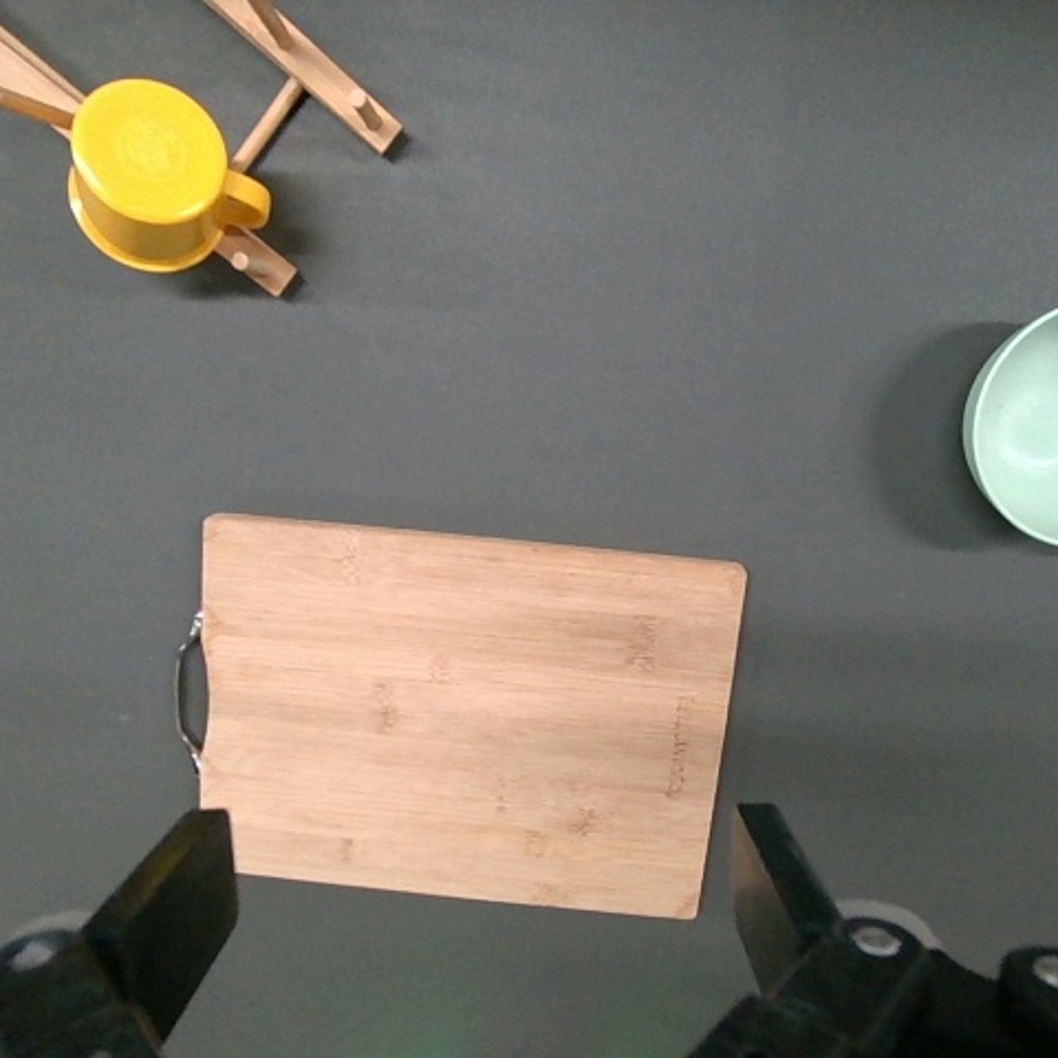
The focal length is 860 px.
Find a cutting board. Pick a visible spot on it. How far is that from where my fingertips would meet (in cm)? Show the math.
Where the fingertips would meet: at (486, 861), depth ≈ 16.4 cm
Cutting board: at (472, 717), depth ≈ 53.6 cm
Forward = object depth - fingertip depth = 53.6 - 16.4 = 37.2 cm
Right of the fingertips ≈ -3.2 cm
Down from the fingertips ≈ 5.0 cm
Total distance = √(forward² + right² + down²) = √(37.2² + (-3.2)² + 5.0²) = 37.7 cm
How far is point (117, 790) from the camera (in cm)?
56.4
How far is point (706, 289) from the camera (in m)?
0.497
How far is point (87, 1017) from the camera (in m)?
0.088
